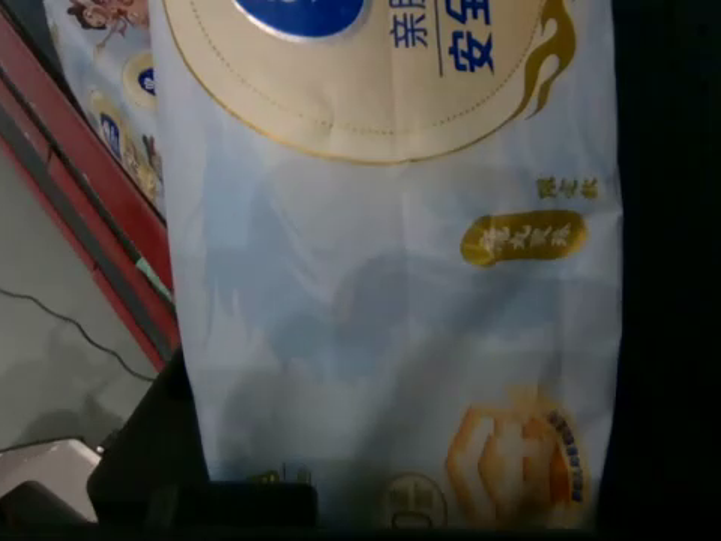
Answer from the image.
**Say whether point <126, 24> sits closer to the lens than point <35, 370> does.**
yes

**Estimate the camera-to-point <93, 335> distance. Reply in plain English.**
It's 48.1 inches away.

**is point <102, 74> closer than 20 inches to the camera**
yes

